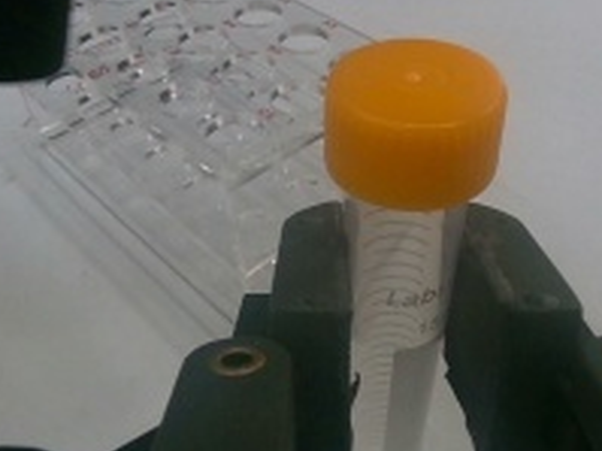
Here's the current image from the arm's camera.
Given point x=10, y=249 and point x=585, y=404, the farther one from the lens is point x=10, y=249.
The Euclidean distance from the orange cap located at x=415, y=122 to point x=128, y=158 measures 250 mm.
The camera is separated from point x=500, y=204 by 262 mm.
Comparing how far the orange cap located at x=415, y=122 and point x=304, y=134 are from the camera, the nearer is the orange cap located at x=415, y=122.
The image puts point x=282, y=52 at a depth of 218 mm.
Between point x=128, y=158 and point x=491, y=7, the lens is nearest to point x=128, y=158.
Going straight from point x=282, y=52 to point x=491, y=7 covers 202 mm.
